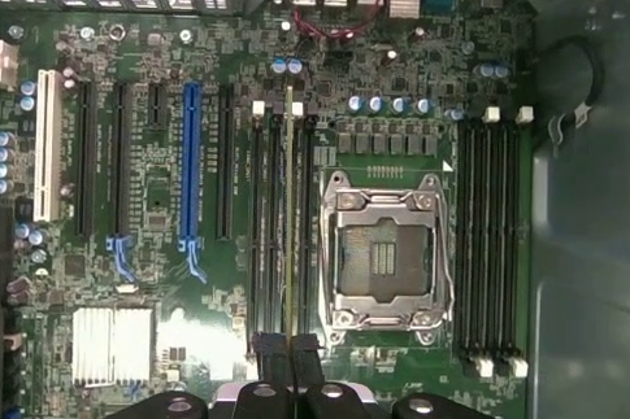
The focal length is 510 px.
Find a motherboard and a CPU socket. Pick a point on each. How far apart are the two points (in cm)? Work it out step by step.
Motherboard: pixel (216, 180), depth: about 30.5 cm
CPU socket: pixel (383, 265), depth: about 30.6 cm
Offset across the image: about 11.2 cm
Depth offset = 30.6 - 30.5 = 0.1 cm
Distance = sqrt(offset across the image^2 + depth offset^2) = sqrt(11.2^2 + 0.1^2) = 11.2 cm
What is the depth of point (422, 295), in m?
0.30
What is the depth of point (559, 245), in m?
0.29
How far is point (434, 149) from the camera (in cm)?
30.6
